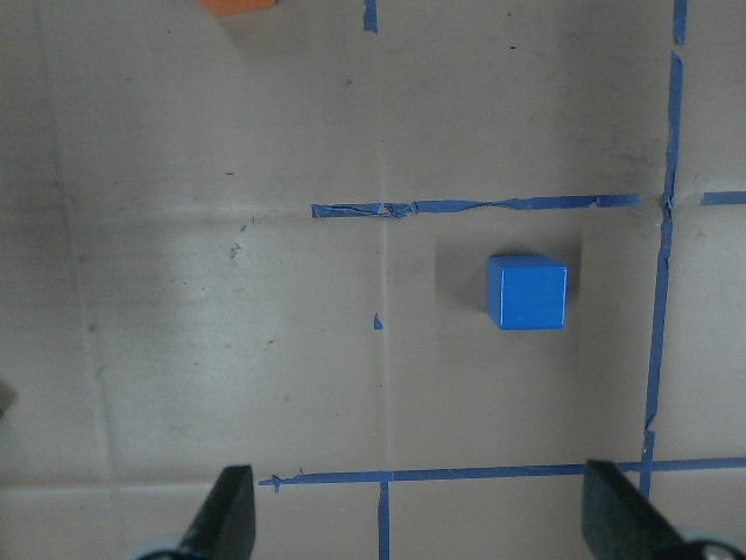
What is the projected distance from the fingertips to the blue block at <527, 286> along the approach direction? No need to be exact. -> 25 cm
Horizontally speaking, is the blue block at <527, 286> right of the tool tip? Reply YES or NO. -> YES
